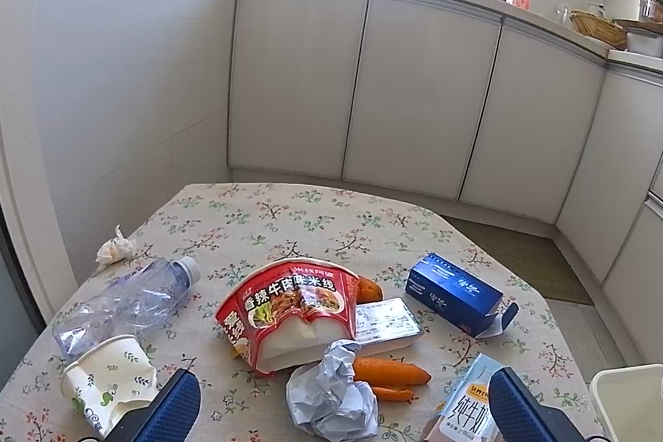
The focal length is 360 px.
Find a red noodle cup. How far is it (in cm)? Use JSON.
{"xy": [283, 315], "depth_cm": 27.5}
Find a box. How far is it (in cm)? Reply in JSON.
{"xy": [440, 284], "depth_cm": 38.5}
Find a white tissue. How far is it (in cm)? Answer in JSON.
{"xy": [120, 248], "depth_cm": 38.9}
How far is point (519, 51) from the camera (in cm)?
83.2
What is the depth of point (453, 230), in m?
0.585
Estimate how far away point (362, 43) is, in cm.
88.1
